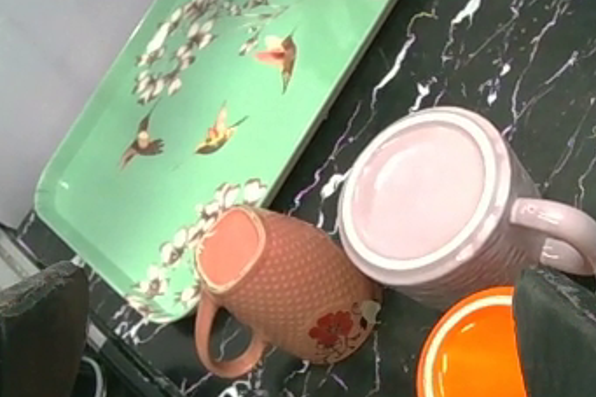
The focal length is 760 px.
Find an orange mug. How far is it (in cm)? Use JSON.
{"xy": [277, 271], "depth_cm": 42.4}
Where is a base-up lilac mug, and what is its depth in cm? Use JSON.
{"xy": [446, 222], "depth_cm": 37.9}
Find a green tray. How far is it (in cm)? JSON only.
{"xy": [198, 118], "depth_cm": 67.3}
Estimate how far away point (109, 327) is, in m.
0.631
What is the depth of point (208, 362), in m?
0.468
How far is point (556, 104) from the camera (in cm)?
47.1
